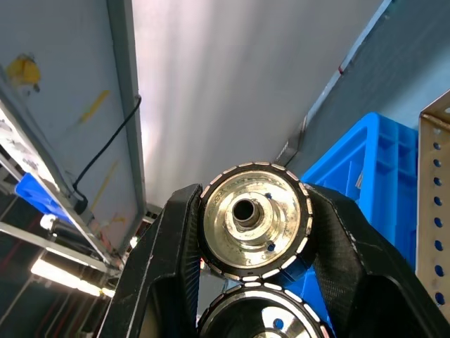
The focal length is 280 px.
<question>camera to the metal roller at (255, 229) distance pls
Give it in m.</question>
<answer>Somewhere near 0.083 meters.</answer>
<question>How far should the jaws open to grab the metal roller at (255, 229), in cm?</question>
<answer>3.5 centimeters wide.</answer>
